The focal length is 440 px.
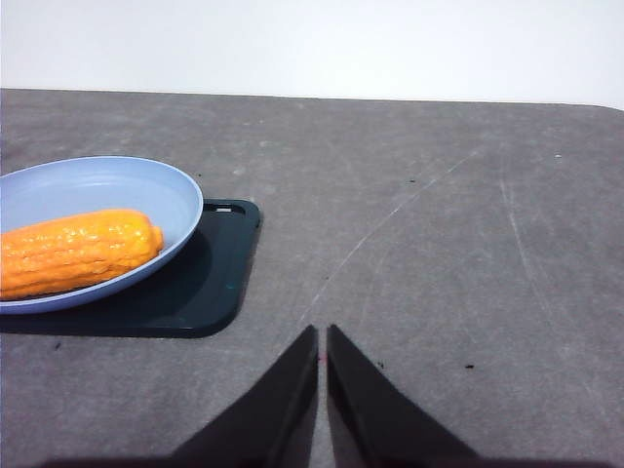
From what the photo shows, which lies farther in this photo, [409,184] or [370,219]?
[409,184]

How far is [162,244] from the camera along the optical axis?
0.308 m

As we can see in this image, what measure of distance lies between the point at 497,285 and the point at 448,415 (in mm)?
125

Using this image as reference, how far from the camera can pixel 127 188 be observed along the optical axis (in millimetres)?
407

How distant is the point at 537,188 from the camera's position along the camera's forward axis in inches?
17.98

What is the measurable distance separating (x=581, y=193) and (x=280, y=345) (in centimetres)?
35.9

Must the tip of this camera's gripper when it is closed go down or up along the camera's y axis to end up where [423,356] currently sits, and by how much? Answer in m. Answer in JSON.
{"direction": "down", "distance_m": 0.046}

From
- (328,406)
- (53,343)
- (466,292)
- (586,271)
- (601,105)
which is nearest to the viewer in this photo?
(328,406)

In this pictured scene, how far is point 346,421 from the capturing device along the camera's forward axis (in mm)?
84

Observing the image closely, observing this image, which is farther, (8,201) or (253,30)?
(253,30)

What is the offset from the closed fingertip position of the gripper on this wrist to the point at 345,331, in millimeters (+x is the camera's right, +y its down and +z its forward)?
(16, 35, 160)

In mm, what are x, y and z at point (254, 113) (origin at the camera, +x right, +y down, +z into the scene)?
(-93, -171, 631)

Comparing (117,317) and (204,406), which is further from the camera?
(117,317)

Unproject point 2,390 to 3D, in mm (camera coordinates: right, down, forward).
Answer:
(-174, 87, 240)

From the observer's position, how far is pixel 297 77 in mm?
676

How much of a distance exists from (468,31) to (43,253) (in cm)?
60.4

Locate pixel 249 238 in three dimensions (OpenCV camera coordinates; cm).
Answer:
(-5.8, 0.5, 35.9)

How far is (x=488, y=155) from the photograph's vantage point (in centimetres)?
52.5

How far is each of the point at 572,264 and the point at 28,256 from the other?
1.270ft

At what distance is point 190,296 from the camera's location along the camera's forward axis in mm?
303

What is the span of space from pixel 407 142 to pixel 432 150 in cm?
3.6

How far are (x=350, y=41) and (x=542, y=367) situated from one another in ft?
1.745

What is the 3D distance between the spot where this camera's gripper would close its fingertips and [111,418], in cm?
16.5

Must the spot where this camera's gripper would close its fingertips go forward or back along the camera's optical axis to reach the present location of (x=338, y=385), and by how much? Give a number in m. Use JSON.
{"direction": "back", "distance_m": 0.032}

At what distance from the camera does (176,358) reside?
0.262 m

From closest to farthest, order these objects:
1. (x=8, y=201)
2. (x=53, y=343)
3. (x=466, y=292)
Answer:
(x=53, y=343)
(x=466, y=292)
(x=8, y=201)

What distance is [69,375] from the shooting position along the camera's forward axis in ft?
0.821
